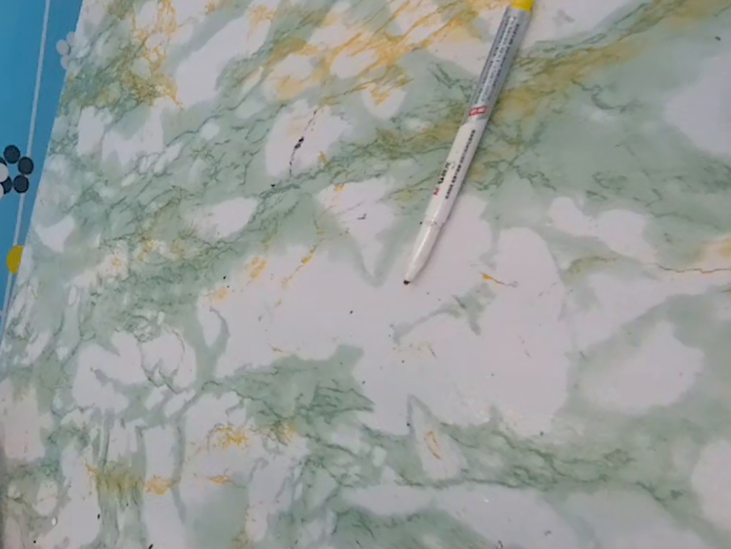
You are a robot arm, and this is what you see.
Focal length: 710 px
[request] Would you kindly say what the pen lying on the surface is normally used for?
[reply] It is normally used for writing or drawing.
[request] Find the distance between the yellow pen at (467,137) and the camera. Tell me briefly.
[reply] Seen from the camera, the yellow pen at (467,137) lies at a depth of 0.335 m.
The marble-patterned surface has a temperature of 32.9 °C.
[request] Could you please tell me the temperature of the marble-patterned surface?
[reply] The marble-patterned surface has a temperature of 32.9 °C.
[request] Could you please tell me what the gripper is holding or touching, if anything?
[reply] No gripper can be seen in the photo, and nothing is visibly being held.
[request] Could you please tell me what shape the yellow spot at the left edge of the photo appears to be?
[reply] The yellow spot appears to be round.
